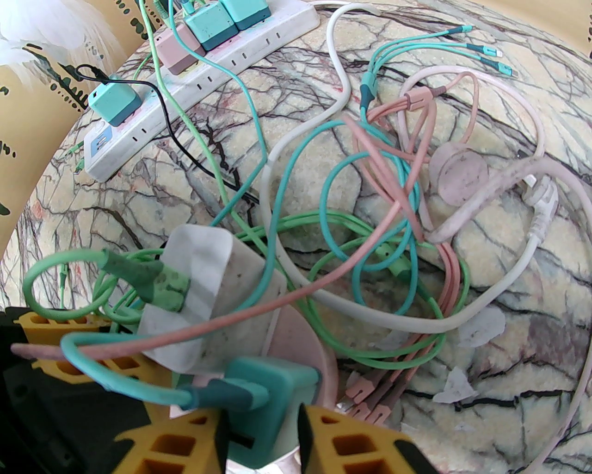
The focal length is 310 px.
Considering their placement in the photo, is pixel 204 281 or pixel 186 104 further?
pixel 186 104

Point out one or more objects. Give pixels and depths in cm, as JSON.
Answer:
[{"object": "teal cube-shaped plastic plug", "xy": [269, 388], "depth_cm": 9.0}]

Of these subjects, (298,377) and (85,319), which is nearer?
(298,377)

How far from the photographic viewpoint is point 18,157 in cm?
41.6

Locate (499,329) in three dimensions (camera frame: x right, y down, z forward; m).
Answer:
(0.127, 0.049, 0.126)

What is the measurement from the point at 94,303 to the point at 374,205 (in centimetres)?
16.7

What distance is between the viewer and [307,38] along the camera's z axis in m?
0.270

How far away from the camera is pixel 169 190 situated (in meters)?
0.256

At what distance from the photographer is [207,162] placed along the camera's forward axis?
0.819 ft

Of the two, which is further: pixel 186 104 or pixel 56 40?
pixel 56 40

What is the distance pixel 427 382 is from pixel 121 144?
324 millimetres

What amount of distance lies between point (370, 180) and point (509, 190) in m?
0.097

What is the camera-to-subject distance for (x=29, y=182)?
1.492ft

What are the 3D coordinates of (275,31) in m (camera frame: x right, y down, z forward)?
(0.009, -0.209, 0.257)

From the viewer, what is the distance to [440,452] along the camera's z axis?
0.371 feet

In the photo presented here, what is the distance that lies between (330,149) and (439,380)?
0.164m

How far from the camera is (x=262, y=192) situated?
8.31 inches

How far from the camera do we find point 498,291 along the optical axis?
0.425ft
